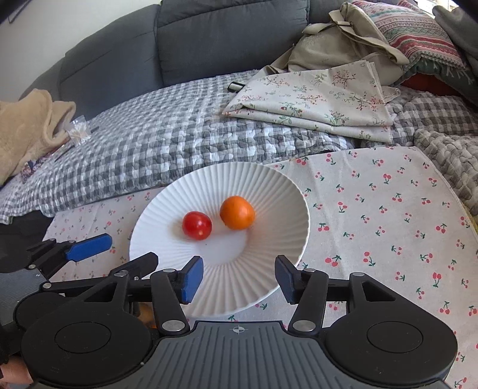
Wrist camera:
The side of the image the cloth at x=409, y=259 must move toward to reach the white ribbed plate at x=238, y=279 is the left.
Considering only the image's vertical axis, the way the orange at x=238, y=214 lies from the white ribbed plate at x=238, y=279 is up.
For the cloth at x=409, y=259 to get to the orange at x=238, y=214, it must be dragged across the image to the left.
